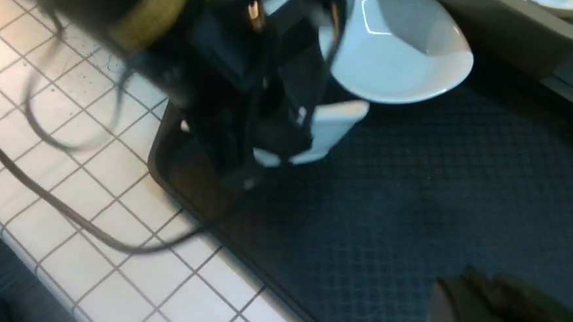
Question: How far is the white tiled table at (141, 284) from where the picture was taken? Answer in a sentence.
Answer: Seen from the camera, the white tiled table at (141, 284) lies at a depth of 45.9 centimetres.

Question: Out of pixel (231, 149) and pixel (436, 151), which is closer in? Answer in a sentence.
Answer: Comparing pixel (231, 149) and pixel (436, 151), the smaller distance from the camera belongs to pixel (231, 149).

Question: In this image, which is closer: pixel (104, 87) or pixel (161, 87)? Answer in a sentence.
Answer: Of pixel (104, 87) and pixel (161, 87), the camera is closer to pixel (161, 87).

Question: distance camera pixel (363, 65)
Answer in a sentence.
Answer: The estimated depth of pixel (363, 65) from the camera is 55.7 centimetres.

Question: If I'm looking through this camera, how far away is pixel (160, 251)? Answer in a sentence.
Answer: Along the camera's viewing axis, pixel (160, 251) is 47.3 centimetres out.

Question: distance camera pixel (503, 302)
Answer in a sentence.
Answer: From the lens, pixel (503, 302) is about 11.3 centimetres away.

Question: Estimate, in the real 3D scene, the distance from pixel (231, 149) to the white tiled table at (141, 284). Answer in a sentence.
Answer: The straight-line distance between pixel (231, 149) and the white tiled table at (141, 284) is 17.2 centimetres.

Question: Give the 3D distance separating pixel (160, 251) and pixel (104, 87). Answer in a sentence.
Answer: Taking depth into account, pixel (160, 251) and pixel (104, 87) are 18.7 centimetres apart.

